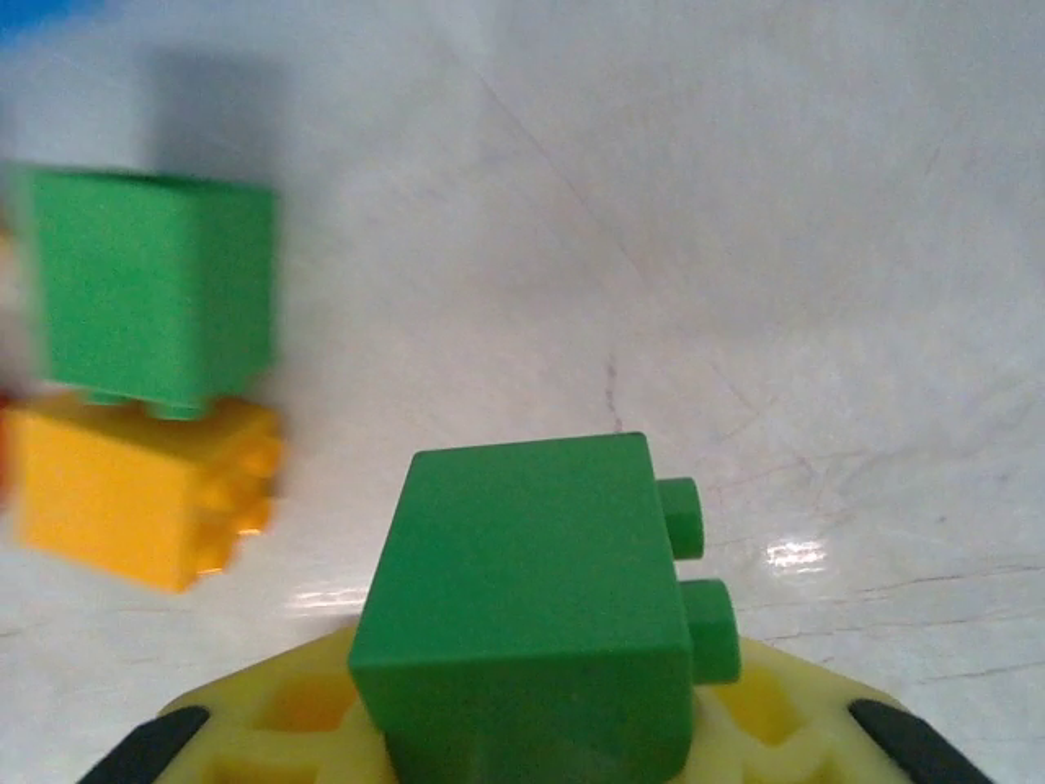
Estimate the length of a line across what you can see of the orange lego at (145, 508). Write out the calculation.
True size ≈ 3.4 cm
Edges: (143, 579), (148, 414)
Size in pixels = √((148 - 143)² + (579 - 414)²) = 165 px
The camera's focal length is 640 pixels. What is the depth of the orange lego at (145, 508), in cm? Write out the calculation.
Depth = focal length × true size / size in pixels = 640 × 3.4 / 165 = 13.2 cm
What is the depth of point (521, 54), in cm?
11.9
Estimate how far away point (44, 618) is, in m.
0.18
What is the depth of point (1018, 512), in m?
0.13
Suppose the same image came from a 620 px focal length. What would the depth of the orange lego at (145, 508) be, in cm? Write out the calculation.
Depth = focal length × true size / size in pixels = 620 × 3.4 / 165 = 12.8 cm
